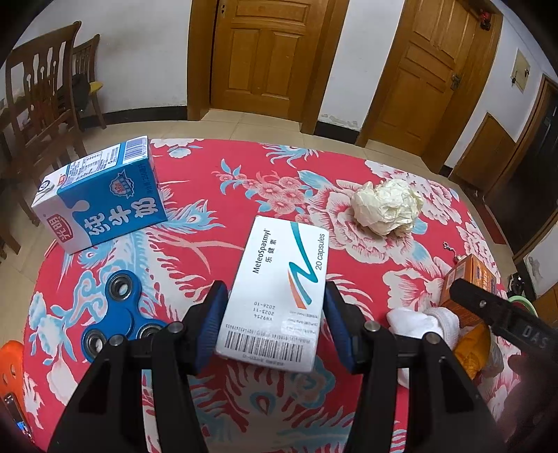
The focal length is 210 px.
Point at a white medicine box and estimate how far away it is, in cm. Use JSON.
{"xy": [279, 292], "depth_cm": 10.9}
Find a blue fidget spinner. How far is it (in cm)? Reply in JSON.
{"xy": [118, 317], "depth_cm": 9.9}
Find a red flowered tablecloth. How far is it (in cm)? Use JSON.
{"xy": [209, 195], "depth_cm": 18.9}
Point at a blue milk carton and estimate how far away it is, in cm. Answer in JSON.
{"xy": [101, 198], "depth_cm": 11.4}
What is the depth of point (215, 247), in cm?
15.6
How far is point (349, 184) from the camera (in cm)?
23.3
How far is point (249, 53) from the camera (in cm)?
121.1
